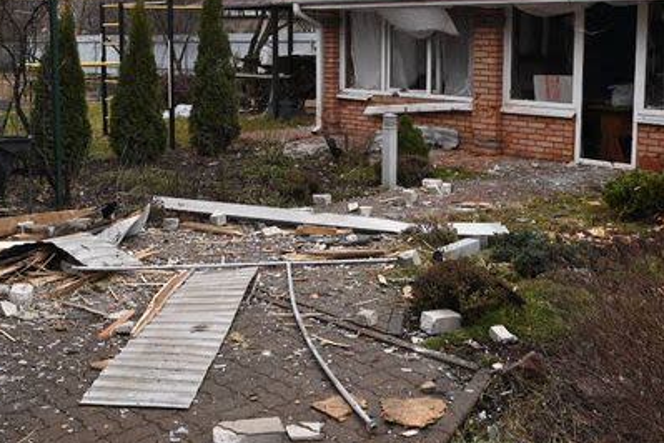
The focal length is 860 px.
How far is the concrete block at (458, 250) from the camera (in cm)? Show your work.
Opposite edges: (434, 255), (481, 245)
Real size ≈ 38.7 cm
Apparent size = √((481 − 434)² + (255 − 245)²) = 48 px
Distance = focal length × real size / apparent size = 860 × 38.7 / 48 = 693.4 cm
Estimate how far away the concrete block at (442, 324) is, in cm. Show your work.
Opposite edges: (419, 323), (461, 321)
Real size ≈ 26.7 cm
Apparent size = √((461 − 419)² + (323 − 321)²) = 42 px
Distance = focal length × real size / apparent size = 860 × 26.7 / 42 = 546.7 cm
